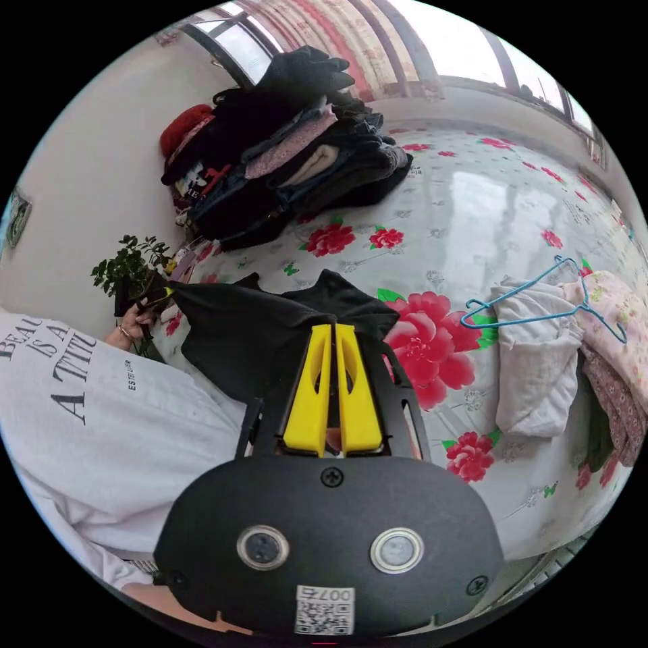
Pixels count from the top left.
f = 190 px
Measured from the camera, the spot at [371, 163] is 13.7 inches away.
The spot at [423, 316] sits 11.8 inches from the camera.
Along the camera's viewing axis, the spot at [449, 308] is 11.3 inches out.
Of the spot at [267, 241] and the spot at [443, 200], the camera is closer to the spot at [443, 200].
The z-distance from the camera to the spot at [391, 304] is 13.1 inches.
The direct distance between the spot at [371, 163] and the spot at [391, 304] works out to 14.4 inches.
